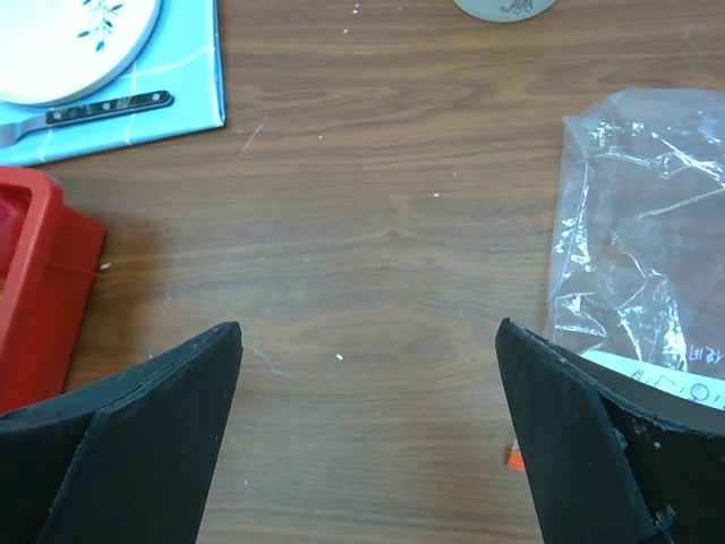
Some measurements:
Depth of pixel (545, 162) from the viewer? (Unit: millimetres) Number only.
326
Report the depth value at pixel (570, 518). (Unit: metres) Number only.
0.092
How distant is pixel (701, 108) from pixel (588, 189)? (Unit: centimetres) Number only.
10.1
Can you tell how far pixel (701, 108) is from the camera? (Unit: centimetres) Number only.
31.6
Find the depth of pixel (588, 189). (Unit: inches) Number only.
12.5
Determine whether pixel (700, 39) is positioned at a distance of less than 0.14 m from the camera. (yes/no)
No
